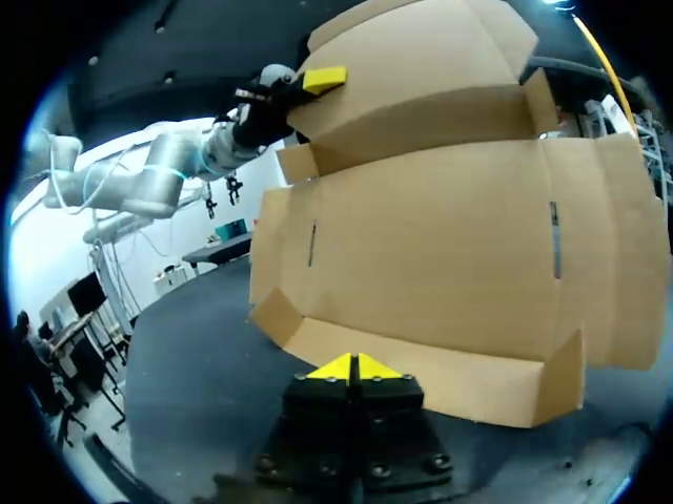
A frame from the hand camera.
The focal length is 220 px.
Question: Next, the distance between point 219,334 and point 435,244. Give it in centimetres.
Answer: 24 centimetres

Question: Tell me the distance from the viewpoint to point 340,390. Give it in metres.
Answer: 0.07 metres

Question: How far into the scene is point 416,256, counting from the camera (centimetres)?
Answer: 14 centimetres

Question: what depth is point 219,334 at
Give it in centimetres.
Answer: 22 centimetres

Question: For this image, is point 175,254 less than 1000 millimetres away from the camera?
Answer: no

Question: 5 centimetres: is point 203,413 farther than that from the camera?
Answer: yes

